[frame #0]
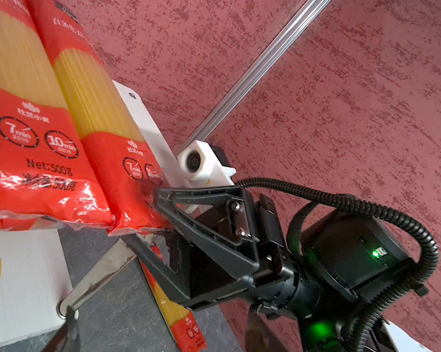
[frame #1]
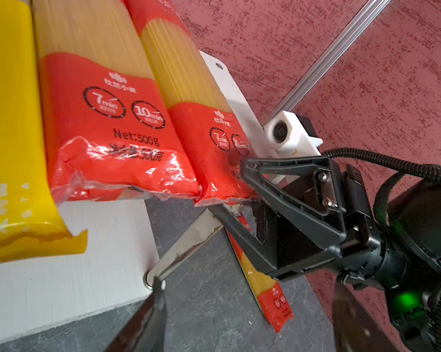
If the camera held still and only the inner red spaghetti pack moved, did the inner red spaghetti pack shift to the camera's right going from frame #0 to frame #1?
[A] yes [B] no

A

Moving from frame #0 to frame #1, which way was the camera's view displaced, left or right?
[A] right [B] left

B

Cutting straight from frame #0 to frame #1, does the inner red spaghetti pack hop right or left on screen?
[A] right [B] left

A

